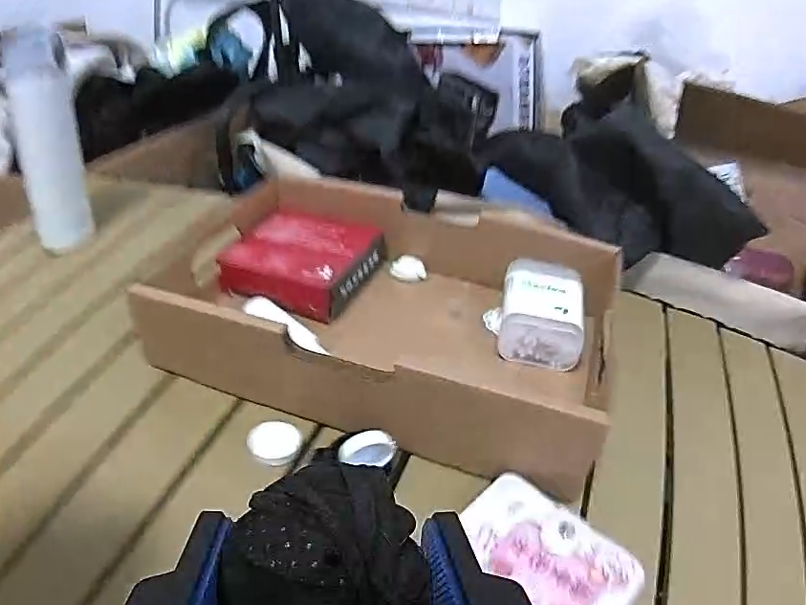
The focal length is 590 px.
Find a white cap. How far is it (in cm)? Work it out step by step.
Location: (365, 449)
Edge pixels: (339, 444), (397, 451)
Size in pixels = sqrt((397 - 339)**2 + (451 - 444)**2) = 58 px
True size ~ 3.3 cm
Distance = focal length * true size / size in pixels = 590 * 3.3 / 58 = 33.6 cm
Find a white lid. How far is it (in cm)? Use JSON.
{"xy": [274, 442], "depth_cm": 35.4}
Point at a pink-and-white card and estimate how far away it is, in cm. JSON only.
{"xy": [555, 569], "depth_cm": 27.7}
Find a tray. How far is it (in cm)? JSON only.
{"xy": [435, 387], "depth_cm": 31.4}
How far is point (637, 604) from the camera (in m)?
0.274
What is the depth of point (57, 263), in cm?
53.4
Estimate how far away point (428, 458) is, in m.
0.351
